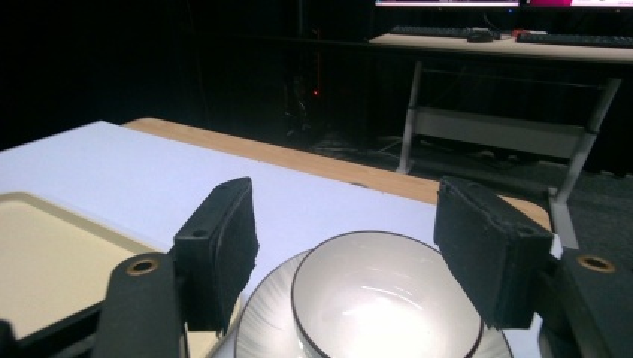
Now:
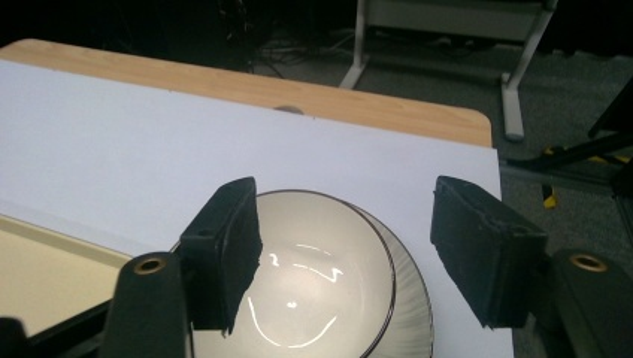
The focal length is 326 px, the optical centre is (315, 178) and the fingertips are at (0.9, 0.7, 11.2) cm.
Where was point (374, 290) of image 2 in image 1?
[456, 330]
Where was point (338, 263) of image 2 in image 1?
[419, 302]
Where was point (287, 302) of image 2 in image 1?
[368, 339]
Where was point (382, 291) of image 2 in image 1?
[466, 331]
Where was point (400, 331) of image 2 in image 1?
out of view
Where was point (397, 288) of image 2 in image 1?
[483, 333]
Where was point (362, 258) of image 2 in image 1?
[442, 298]
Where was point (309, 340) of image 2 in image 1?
out of view
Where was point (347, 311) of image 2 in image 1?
[427, 350]
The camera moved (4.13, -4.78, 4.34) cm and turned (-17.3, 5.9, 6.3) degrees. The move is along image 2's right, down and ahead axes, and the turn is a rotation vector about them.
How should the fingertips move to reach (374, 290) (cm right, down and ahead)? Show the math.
Same point in image 1: (456, 330)
Lens distortion: small
Without the rotation = (456, 330) rotated by (17.3, -5.9, -6.3) degrees = (417, 206)
Shift in y = 206 - 290 = -84 px
Pixels from centre = 206 - 178 = 28 px
Depth = (focal length × move down - pixels from centre × move ahead) / shift = (326 × (-4.78) - 28 × 4.34) / (-84) = (-1558.28 - 121.52) / (-84) = -1679.8 / (-84) = 20.0 cm
Right of the camera = (x - centre x) × depth / focal length = (374 - 315) × 20.0 / 326 = 3.6 cm
Down from the camera = (y - centre y) × depth / focal length = (290 - 178) × 20.0 / 326 = 6.9 cm
Offset = (right, down, depth) - fingertips = (3.6, 6.9, 20.0) - (0.9, 0.7, 11.2) = (2.7, 6.2, 8.8) cm
If I closed now, would that point be between the fingertips? no
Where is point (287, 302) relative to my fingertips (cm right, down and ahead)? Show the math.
Same point in image 1: (368, 339)
Lens distortion: small
Without the rotation = (368, 339) rotated by (17.3, -5.9, -6.3) degrees = (341, 224)
Shift in y = 224 - 302 = -78 px
Pixels from centre = 224 - 178 = 46 px
Depth = (focal length × move down - pixels from centre × move ahead) / shift = (326 × (-4.78) - 46 × 4.34) / (-78) = (-1558.28 - 199.64) / (-78) = -1757.92 / (-78) = 22.5 cm
Right of the camera = (x - centre x) × depth / focal length = (287 - 315) × 22.5 / 326 = -1.9 cm
Down from the camera = (y - centre y) × depth / focal length = (302 - 178) × 22.5 / 326 = 8.6 cm
Offset = (right, down, depth) - fingertips = (-1.9, 8.6, 22.5) - (0.9, 0.7, 11.2) = (-2.8, 7.9, 11.3) cm
If I closed now, would that point be between the fingertips? no
